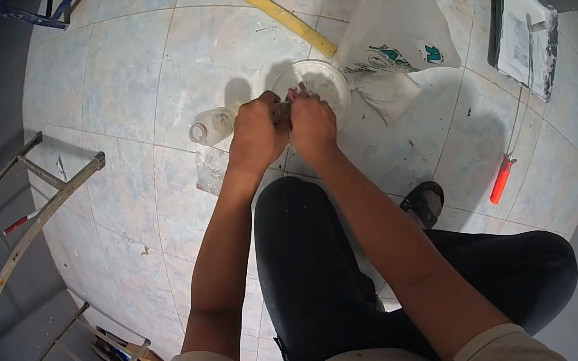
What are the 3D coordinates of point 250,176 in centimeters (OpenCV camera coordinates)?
(-5.2, -0.6, 32.6)

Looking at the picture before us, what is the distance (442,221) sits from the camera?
1.972 ft

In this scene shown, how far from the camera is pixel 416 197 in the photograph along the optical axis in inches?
21.88

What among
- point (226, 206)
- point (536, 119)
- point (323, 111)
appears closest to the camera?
point (226, 206)

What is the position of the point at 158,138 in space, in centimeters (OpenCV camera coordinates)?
(-37.7, -12.0, 61.2)

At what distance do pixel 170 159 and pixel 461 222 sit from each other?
88.7 centimetres

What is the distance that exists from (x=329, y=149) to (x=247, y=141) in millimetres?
131

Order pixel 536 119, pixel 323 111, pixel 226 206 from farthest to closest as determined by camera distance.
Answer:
pixel 536 119 → pixel 323 111 → pixel 226 206

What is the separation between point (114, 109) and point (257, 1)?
20.76 inches

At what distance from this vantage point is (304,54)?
0.496m

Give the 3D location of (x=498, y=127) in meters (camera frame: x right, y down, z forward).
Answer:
(0.591, -0.161, 0.479)

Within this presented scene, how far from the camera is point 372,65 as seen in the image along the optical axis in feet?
1.392

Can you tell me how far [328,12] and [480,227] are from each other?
77.9 centimetres

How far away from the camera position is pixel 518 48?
0.354 meters

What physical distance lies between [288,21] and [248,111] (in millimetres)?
290

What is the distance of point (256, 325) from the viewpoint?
857 mm

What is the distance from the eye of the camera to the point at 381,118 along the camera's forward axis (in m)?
0.527

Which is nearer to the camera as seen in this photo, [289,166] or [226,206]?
[226,206]

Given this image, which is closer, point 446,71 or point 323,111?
point 323,111

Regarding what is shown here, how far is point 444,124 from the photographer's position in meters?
0.507

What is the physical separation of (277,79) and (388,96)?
0.255 m

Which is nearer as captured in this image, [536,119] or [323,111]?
[323,111]

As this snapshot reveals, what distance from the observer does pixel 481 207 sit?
0.574 meters
